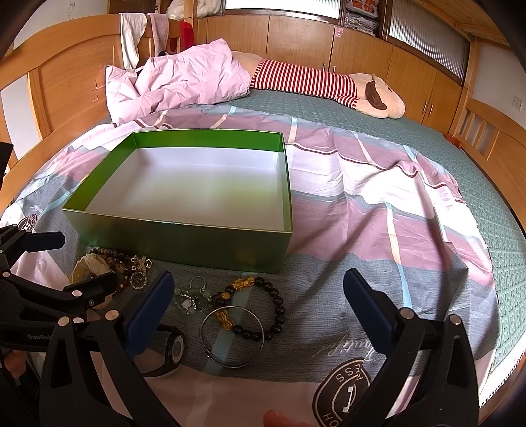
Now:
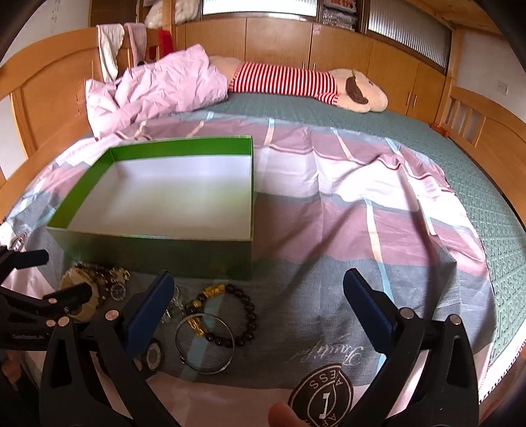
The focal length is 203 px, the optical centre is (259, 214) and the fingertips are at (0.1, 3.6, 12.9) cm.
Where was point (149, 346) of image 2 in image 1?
[175, 339]
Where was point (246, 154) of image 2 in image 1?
[273, 150]
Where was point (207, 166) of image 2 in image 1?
[231, 159]
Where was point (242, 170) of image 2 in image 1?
[268, 165]
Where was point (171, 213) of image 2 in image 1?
[196, 201]
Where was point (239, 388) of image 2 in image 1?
[266, 381]
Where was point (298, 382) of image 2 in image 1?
[325, 375]
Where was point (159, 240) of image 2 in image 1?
[186, 227]
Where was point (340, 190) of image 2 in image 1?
[363, 192]
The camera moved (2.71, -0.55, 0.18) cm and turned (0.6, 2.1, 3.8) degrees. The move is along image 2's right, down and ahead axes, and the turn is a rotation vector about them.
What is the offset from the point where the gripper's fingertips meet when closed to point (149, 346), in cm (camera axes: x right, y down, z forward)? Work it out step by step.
In image 1: (175, 339)
Lens distortion: too large to triangulate
Estimated depth ≈ 14.5 cm
Right of the camera ≈ -10.7 cm
Down from the camera ≈ 12.8 cm
From the fingertips = (right, down, depth) - fingertips = (-10.7, 12.8, 14.5) - (0.1, 3.6, 12.9) = (-10.8, 9.2, 1.6) cm
Would the fingertips close on that exact spot? no
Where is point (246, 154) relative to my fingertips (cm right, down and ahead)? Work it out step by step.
In image 1: (273, 150)
Lens distortion: too large to triangulate
Estimated depth ≈ 31.6 cm
Right of the camera ≈ -2.1 cm
Down from the camera ≈ -9.6 cm
From the fingertips = (right, down, depth) - fingertips = (-2.1, -9.6, 31.6) - (0.1, 3.6, 12.9) = (-2.2, -13.2, 18.7) cm
Would the fingertips close on that exact spot? no
